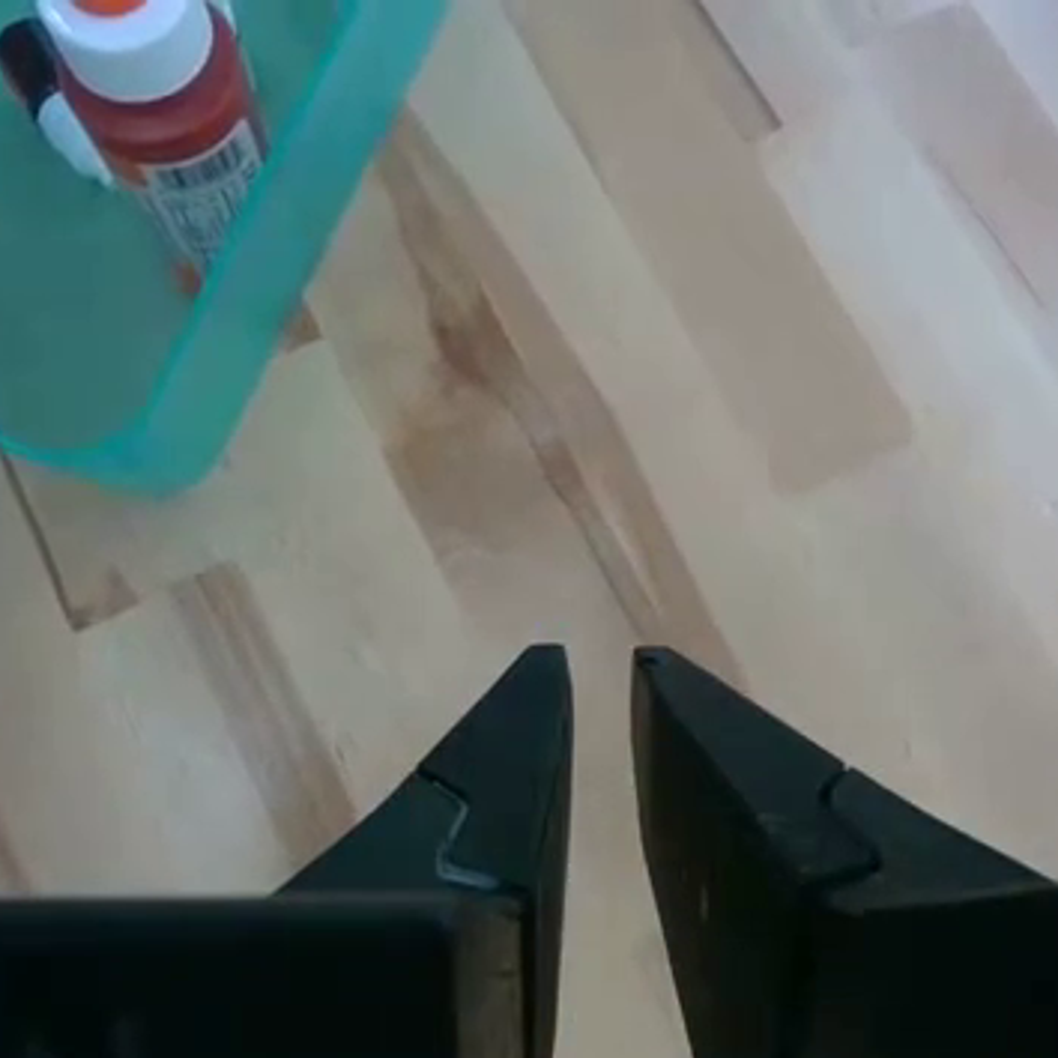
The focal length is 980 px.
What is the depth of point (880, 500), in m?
0.258
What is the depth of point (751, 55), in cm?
28.4
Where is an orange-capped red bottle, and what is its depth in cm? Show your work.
Location: (159, 94)
Endpoints: (103, 149), (253, 99)
Span in the image = √((253 - 103)² + (149 - 99)²) = 158 px
Physical span ≈ 3.0 cm
Depth = focal length × physical span / span in the image = 980 × 3.0 / 158 = 18.6 cm
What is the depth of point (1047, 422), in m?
0.266
